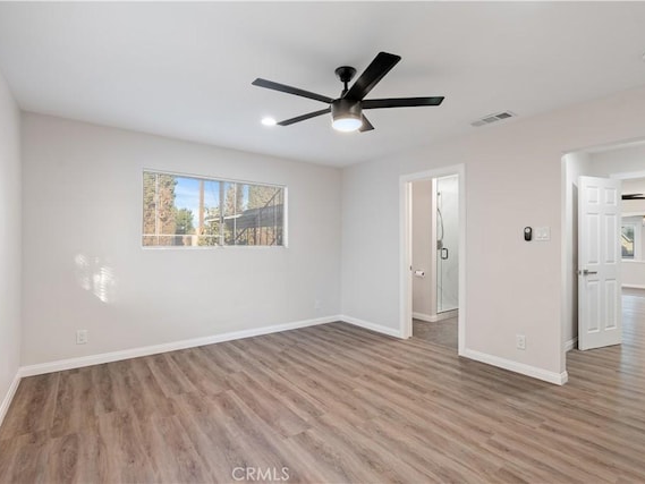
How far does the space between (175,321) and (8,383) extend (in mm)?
1558

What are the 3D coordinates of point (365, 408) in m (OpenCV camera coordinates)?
(0.35, 1.33, 2.69)

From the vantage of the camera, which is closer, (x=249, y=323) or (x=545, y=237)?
(x=545, y=237)

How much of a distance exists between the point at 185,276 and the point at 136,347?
0.94 m

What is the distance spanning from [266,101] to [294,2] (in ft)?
4.23

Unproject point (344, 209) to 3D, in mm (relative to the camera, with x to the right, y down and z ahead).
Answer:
(370, -552, 5686)

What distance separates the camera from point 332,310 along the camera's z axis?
5630 mm

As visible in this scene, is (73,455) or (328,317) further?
(328,317)

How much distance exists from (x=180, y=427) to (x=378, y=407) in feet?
4.84

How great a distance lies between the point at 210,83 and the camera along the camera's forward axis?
2.71 m

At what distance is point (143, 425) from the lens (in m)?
2.48

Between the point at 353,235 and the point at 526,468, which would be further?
the point at 353,235

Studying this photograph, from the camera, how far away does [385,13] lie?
1.83m

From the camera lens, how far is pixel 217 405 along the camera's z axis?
2787 mm

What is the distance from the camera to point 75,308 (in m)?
3.61

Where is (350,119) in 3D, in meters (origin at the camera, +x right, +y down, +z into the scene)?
(0.19, -0.81, 2.24)

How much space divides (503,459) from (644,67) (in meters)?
2.82

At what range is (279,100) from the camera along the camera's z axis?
299cm

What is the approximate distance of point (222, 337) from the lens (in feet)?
14.9

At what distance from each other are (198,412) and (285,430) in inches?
29.2

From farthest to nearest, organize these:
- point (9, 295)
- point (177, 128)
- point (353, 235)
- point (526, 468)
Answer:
point (353, 235) > point (177, 128) > point (9, 295) > point (526, 468)

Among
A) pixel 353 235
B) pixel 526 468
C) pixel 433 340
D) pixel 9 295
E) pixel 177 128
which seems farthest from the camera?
pixel 353 235

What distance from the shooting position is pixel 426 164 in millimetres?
4286
